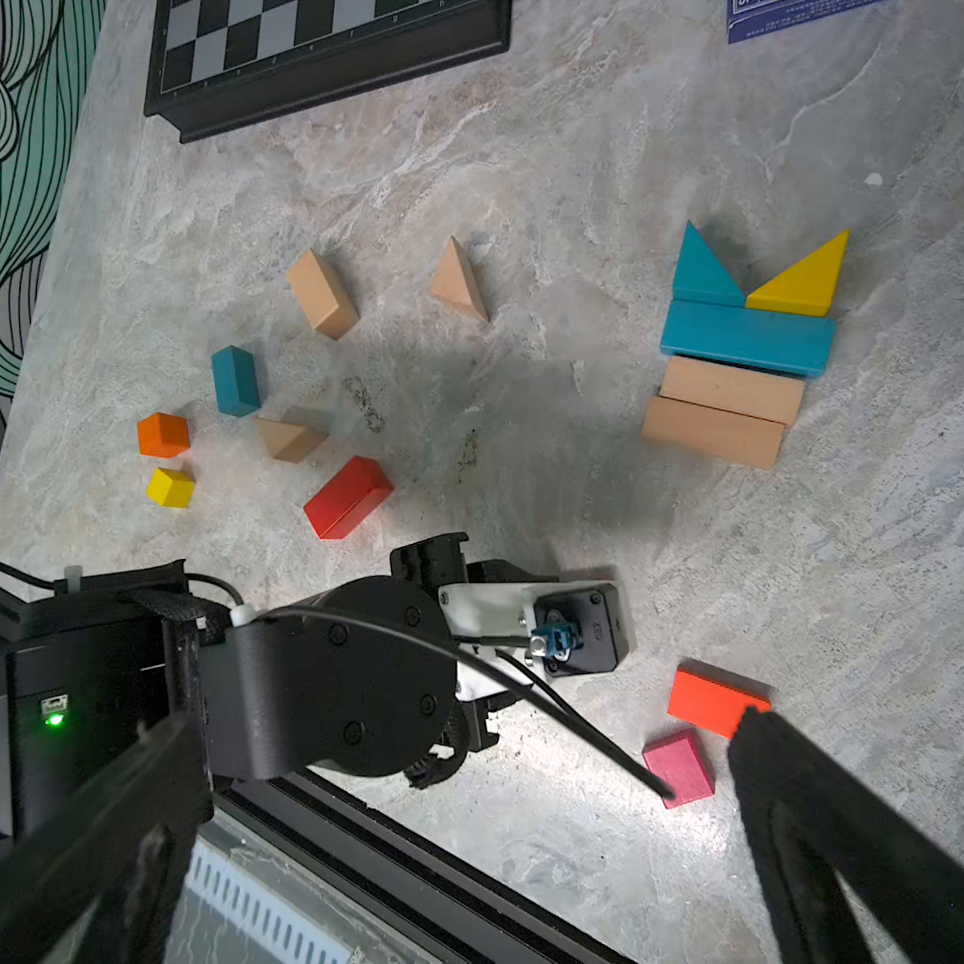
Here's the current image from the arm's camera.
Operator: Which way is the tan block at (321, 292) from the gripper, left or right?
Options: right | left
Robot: left
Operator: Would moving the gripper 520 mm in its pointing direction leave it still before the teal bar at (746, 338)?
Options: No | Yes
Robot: No
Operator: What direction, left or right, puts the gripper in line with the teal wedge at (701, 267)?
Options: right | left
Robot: right
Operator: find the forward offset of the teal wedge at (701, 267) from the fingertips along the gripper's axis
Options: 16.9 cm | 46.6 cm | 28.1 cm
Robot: 28.1 cm
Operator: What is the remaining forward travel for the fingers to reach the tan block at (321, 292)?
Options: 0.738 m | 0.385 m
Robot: 0.385 m
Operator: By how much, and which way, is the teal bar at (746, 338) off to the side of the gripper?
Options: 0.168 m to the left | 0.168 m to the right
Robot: 0.168 m to the right
